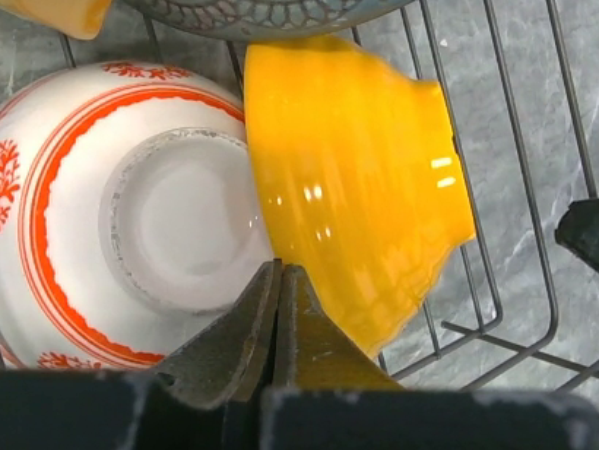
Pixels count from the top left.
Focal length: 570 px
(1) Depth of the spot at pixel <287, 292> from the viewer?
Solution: around 12 cm
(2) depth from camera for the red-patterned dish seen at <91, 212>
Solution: around 13 cm
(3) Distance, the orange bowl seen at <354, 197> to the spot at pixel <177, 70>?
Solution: around 6 cm
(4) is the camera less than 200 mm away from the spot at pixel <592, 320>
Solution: nope
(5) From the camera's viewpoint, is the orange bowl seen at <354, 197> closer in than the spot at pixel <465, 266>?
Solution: yep
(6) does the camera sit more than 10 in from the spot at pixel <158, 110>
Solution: nope
